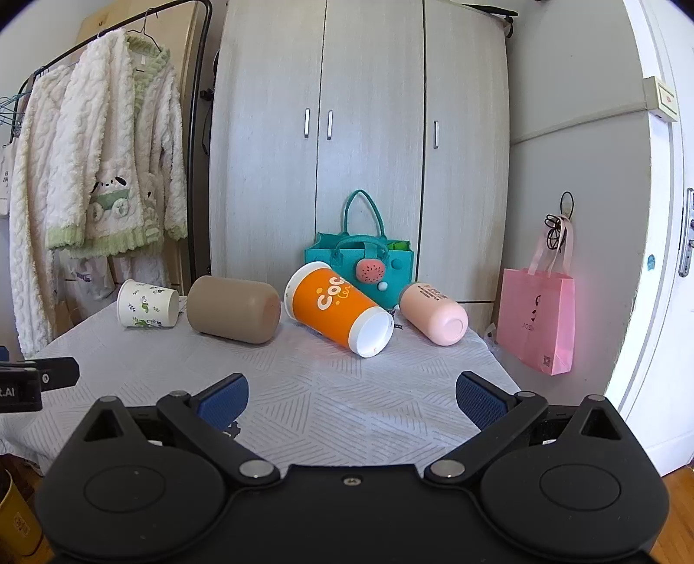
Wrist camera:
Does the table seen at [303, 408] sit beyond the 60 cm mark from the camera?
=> no
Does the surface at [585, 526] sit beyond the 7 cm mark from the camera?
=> no
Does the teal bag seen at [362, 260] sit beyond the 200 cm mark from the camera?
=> no
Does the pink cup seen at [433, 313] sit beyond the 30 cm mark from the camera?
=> yes
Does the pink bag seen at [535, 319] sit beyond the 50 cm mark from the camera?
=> yes
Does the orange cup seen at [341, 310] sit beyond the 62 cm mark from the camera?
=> no
